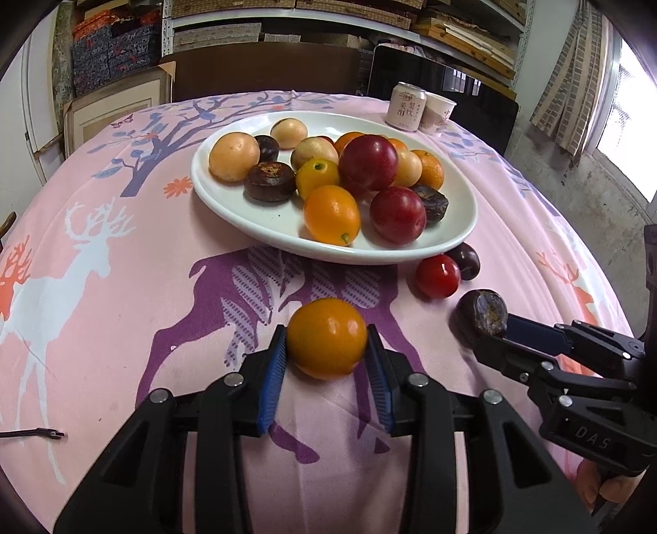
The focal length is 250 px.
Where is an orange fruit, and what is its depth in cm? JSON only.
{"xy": [327, 337], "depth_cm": 9.8}
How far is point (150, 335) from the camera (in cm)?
11.5
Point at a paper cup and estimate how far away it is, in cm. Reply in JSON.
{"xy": [439, 113], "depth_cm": 37.9}
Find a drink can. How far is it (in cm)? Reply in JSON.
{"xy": [405, 106], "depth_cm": 36.5}
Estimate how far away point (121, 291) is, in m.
0.127
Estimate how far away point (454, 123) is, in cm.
50.0
